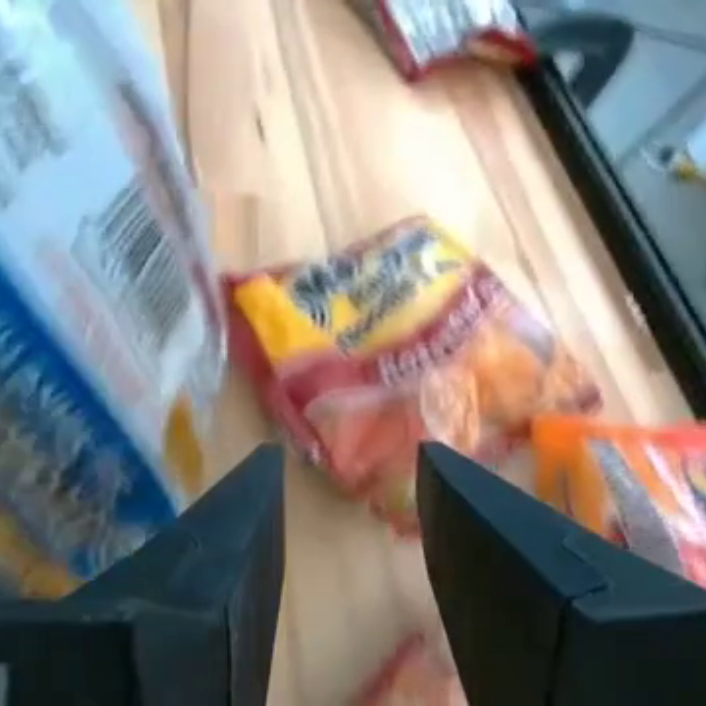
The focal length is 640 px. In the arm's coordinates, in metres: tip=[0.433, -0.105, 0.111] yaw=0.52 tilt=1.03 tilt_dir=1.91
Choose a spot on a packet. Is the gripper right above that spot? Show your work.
Packet: at (395, 353)
Going straight down, the gripper lands at: (217, 632)
Gap right in the picture ≈ 0.057 m
Gap up in the picture ≈ 0.102 m
Picture right, in the arm's axes = (cos(yaw), sin(yaw)) = (cos(0.52), sin(0.52)) = (0.868, 0.497)
Picture up, in the arm's axes = (-sin(yaw), cos(yaw)) = (-0.497, 0.868)
Move = gap right · picture right + gap up · picture up = 0.057 · (0.868, 0.497) + 0.102 · (-0.497, 0.868) = (-0.001, 0.117) m
Goal = tip + move = (0.433, -0.105) + (-0.001, 0.117) = (0.432, 0.012) m
Distance to move = √((-0.001)² + 0.117²) = 0.117 m
Lined up (within 0.02 m)? 0.117 ≥ 0.02, so no
